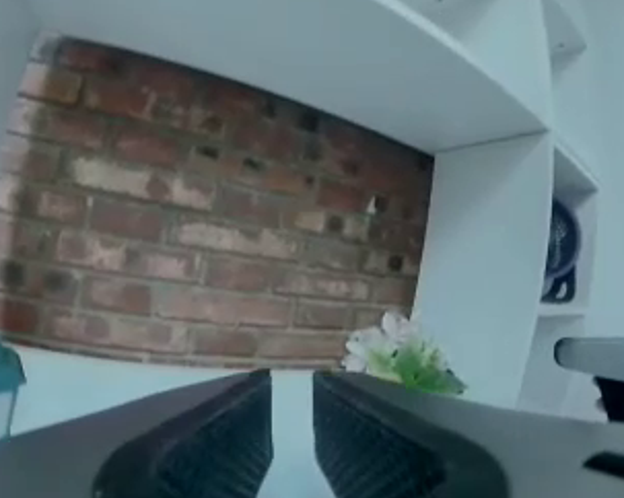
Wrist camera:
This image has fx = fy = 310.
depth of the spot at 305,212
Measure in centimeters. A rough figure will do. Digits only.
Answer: 57
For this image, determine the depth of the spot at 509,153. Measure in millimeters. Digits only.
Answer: 440
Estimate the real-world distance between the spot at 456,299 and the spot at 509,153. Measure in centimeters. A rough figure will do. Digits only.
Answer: 26
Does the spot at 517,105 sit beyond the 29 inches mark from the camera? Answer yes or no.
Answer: no
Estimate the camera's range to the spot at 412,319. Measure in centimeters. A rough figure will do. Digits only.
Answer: 59
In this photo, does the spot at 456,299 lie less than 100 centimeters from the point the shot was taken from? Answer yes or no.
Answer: yes
